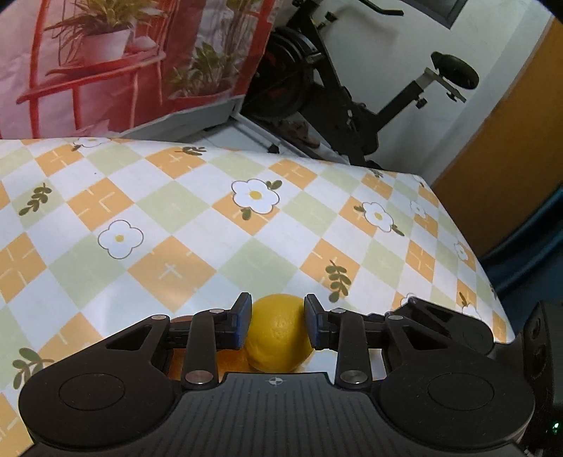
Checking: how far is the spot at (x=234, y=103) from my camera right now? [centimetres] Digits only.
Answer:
108.4
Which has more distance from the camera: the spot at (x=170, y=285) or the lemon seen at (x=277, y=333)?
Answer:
spot at (x=170, y=285)
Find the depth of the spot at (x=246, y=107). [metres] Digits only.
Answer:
1.230
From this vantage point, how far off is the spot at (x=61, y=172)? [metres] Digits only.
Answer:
0.220
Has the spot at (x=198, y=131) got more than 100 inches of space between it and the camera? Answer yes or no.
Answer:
no
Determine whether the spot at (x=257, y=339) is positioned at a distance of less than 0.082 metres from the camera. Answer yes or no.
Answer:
no
